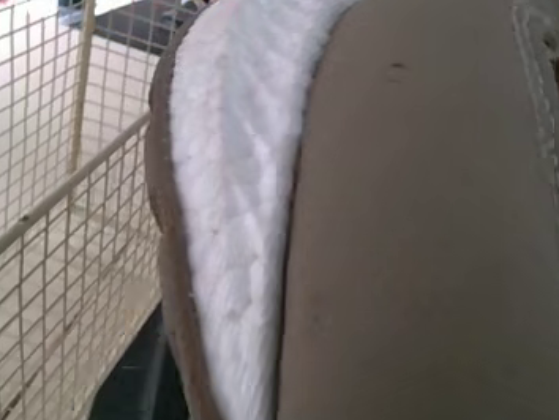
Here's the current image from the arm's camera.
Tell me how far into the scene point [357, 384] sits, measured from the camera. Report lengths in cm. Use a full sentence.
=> Point [357, 384] appears at a camera distance of 6.1 centimeters.
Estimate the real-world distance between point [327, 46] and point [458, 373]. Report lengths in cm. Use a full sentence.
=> Taking depth into account, point [327, 46] and point [458, 373] are 3.8 centimeters apart.
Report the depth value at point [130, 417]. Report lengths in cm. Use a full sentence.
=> The distance from the camera to point [130, 417] is 6.1 centimeters.
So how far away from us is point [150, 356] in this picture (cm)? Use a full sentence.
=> Point [150, 356] appears at a camera distance of 6.6 centimeters.
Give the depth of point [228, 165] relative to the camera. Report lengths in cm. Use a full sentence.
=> The distance from the camera to point [228, 165] is 6.4 centimeters.
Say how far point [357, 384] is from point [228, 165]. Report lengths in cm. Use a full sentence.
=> The 3D distance between point [357, 384] and point [228, 165] comes to 2.5 centimeters.
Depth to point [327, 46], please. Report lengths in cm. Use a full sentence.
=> From the look of it, point [327, 46] is 7.1 centimeters from the camera.
